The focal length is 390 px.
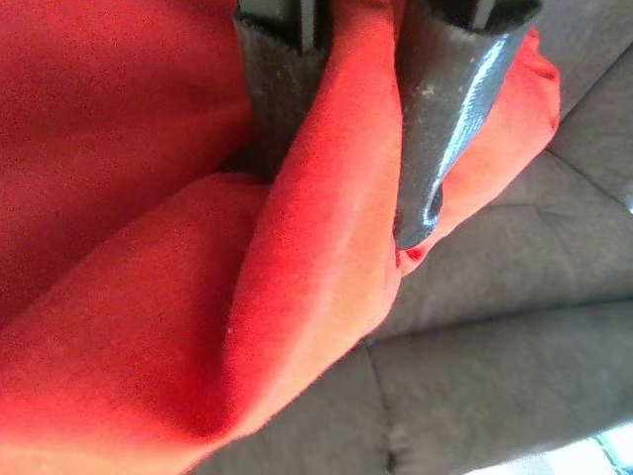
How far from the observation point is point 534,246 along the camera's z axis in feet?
2.315

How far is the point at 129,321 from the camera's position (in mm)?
55

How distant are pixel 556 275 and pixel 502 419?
293mm

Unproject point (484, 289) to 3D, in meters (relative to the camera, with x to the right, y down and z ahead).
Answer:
(0.288, 0.089, 0.666)

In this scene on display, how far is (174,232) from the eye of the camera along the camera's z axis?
62 mm

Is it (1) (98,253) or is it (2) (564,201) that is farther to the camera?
(2) (564,201)

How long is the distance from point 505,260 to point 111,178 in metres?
0.716

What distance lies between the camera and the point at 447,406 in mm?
561

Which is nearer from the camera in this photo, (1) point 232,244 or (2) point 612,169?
(1) point 232,244

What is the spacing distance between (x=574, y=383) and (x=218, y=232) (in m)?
0.729

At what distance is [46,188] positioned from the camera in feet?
0.229

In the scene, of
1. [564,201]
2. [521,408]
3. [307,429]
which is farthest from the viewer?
[564,201]

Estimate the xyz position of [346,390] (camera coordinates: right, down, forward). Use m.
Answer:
(0.042, 0.215, 0.546)

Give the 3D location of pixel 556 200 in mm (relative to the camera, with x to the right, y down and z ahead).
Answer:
(468, -72, 756)

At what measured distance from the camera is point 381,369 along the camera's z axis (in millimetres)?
590

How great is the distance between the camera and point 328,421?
514 mm

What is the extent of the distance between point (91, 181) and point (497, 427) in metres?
0.648

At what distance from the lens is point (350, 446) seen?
20.16 inches

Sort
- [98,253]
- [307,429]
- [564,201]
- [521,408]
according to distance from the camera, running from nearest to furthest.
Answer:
[98,253], [307,429], [521,408], [564,201]

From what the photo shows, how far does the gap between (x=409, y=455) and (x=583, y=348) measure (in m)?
0.345

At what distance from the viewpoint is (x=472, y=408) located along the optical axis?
22.18 inches

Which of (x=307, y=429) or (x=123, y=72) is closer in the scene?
(x=123, y=72)

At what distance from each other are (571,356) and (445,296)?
8.70 inches
